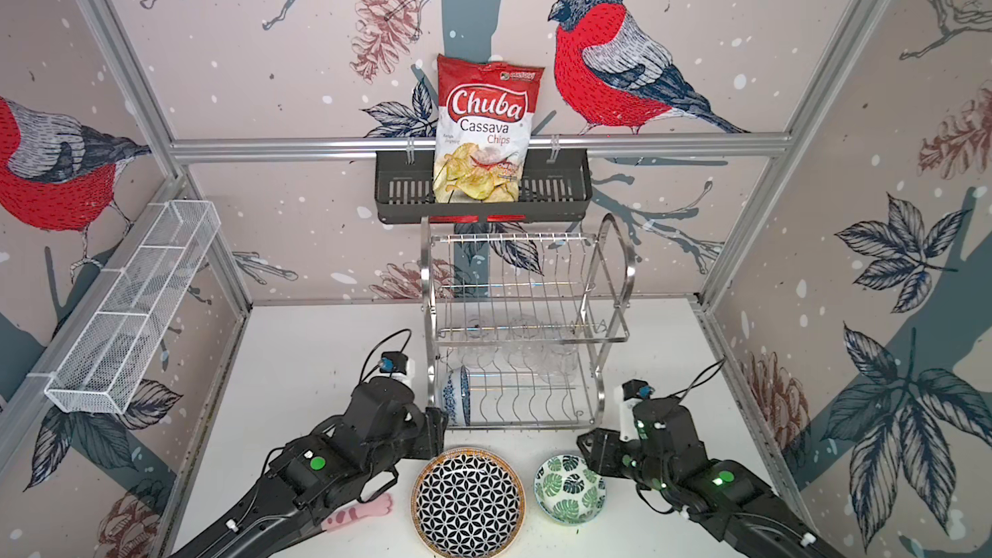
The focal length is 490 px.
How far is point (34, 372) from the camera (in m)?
0.643
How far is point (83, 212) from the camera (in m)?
0.763
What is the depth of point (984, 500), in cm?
61.4
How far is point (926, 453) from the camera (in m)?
0.695
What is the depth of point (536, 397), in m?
0.990
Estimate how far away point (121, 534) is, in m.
0.823
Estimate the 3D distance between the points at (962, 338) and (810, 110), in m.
0.489
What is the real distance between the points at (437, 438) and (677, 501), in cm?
30.6
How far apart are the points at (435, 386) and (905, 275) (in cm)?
74.4
